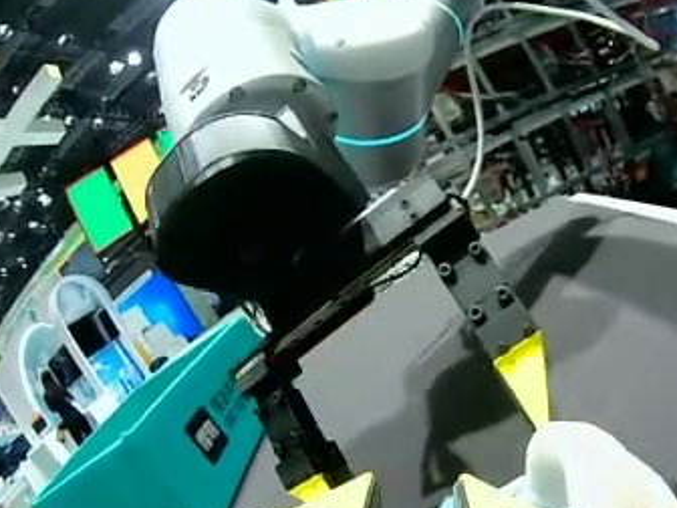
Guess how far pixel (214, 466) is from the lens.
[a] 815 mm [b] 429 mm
b
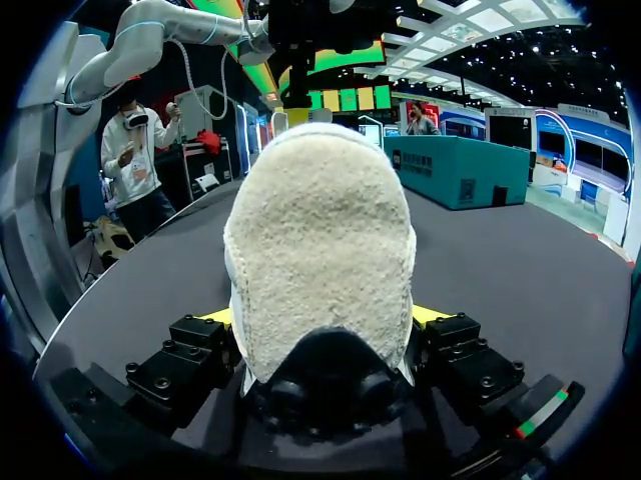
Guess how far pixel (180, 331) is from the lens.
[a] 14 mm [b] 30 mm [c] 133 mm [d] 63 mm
d
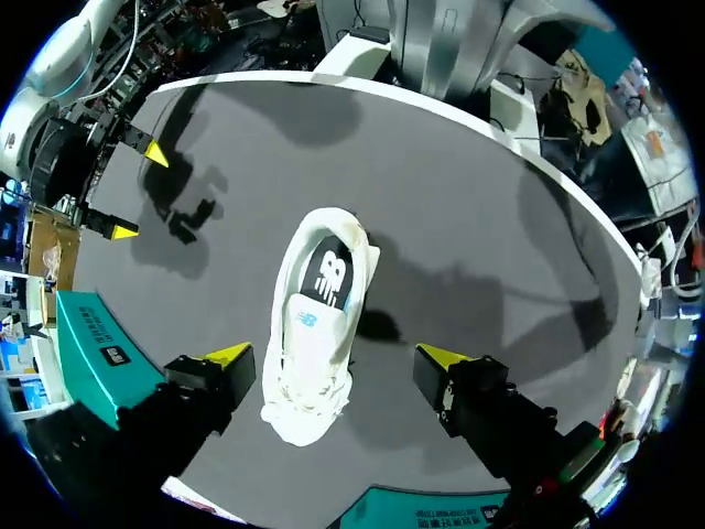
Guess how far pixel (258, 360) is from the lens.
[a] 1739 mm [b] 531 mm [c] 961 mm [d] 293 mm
d
